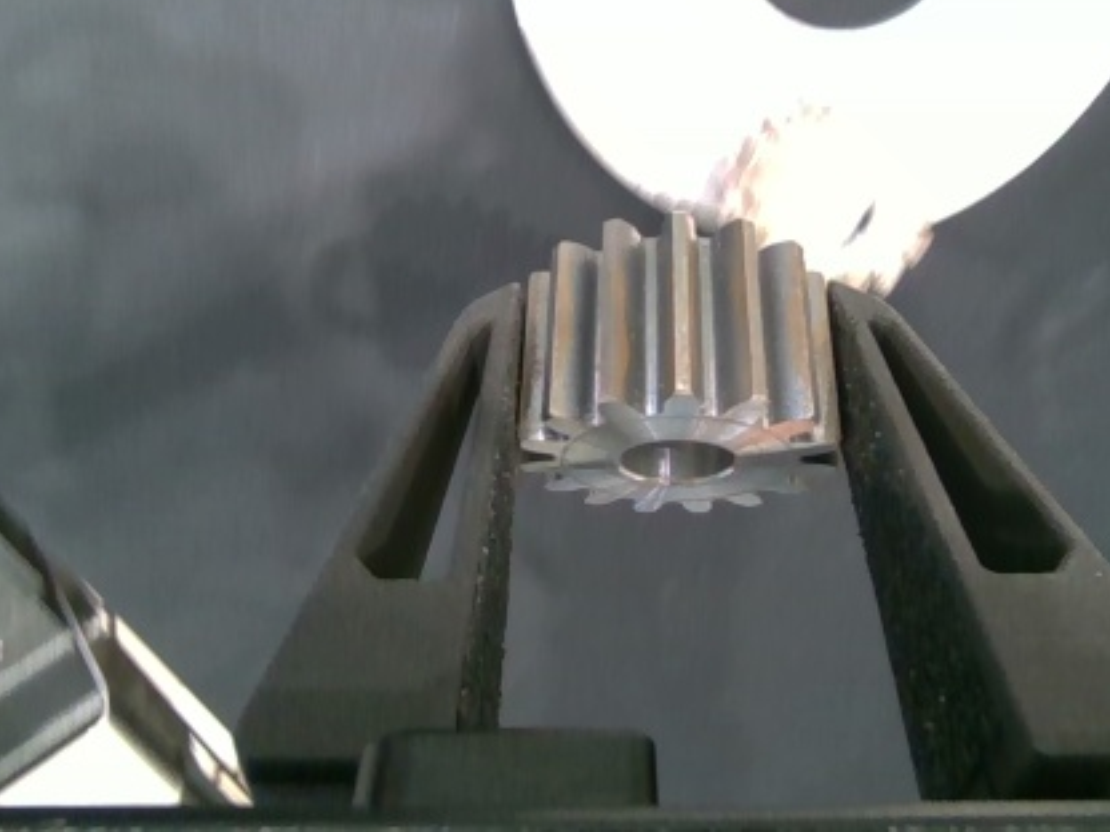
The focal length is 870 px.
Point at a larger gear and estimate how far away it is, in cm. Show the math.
Location: (676, 388)
Edges: (524, 362), (831, 362)
Size in the image = 831 − 524 = 307 px
Actual size ≈ 3.8 cm
Depth = focal length × actual size / size in the image = 870 × 3.8 / 307 = 10.8 cm
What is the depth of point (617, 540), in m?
0.250
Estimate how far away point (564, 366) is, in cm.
10.5
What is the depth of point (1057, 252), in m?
0.210
